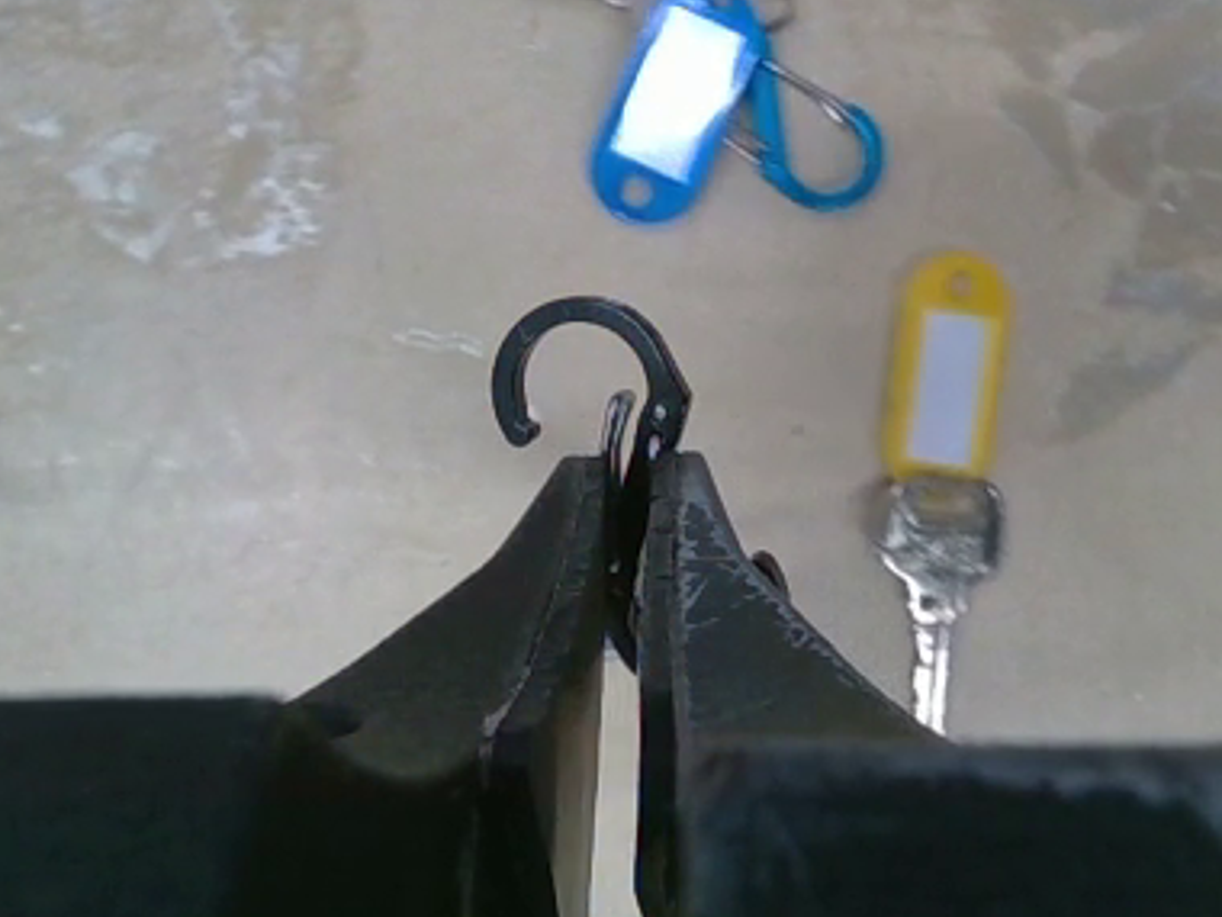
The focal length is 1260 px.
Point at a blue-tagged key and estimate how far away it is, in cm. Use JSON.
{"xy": [699, 53], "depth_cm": 23.6}
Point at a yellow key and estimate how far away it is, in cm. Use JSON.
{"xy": [956, 297], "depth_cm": 24.8}
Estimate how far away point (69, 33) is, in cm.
23.5
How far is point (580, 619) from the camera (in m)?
0.093
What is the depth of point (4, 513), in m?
0.228
